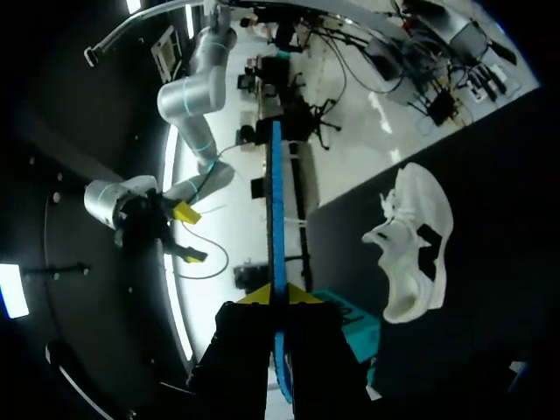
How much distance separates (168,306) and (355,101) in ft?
12.371

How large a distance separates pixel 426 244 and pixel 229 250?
3113 mm

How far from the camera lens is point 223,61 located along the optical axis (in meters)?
0.382

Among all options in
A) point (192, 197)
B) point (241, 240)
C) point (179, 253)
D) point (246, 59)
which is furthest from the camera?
point (246, 59)

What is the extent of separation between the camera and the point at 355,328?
40.1 centimetres

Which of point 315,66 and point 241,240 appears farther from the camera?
point 241,240

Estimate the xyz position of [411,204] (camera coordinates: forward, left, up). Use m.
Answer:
(0.254, -0.220, 0.018)

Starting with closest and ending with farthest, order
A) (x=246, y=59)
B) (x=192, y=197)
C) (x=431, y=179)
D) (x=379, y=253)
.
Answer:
(x=431, y=179)
(x=379, y=253)
(x=192, y=197)
(x=246, y=59)

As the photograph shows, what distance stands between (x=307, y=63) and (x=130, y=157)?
362.0 centimetres

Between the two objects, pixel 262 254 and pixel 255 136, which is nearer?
pixel 255 136

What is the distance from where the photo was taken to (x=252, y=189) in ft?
10.015

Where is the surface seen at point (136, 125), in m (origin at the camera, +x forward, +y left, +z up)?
(2.511, 2.850, 1.772)

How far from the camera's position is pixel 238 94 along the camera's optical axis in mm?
3566

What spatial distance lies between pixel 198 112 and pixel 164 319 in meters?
3.493

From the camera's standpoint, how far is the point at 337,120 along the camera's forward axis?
1889mm

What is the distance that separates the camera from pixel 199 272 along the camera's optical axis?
293.8 centimetres

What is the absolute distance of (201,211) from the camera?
3.091m

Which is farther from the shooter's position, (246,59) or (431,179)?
(246,59)

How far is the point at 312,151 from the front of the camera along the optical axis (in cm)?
275.1

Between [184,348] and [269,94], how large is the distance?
4813 mm

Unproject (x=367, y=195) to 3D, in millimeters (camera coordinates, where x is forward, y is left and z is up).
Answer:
(477, -242, 54)

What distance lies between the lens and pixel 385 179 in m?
0.394

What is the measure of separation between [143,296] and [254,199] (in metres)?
2.744
